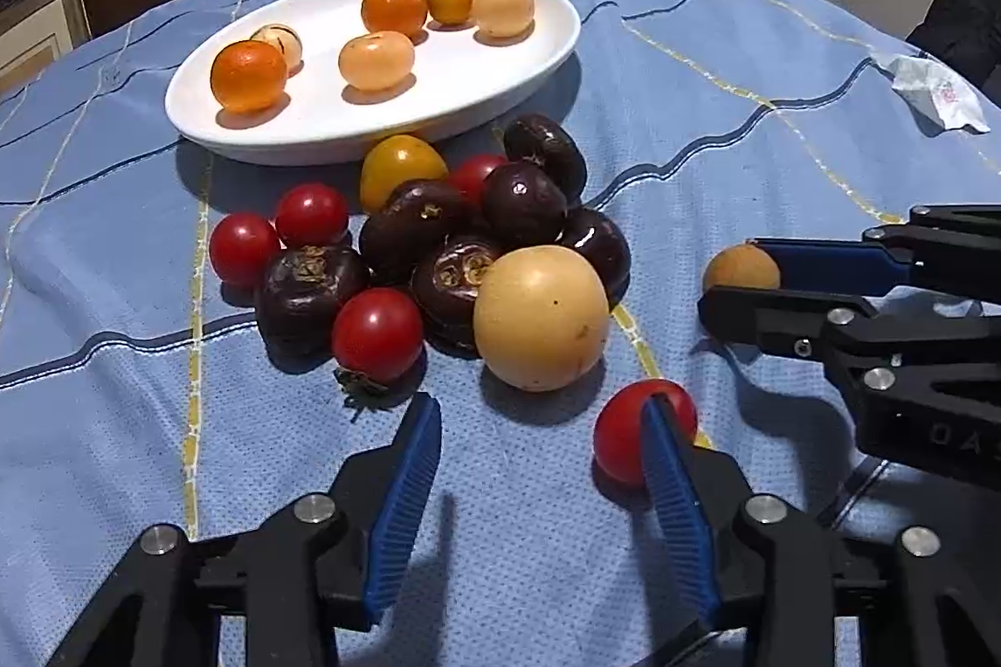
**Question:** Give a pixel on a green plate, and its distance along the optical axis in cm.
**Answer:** not found

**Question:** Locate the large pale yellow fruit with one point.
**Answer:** (542, 318)

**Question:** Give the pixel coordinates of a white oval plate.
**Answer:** (459, 102)

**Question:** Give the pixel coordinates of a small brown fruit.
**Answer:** (741, 270)

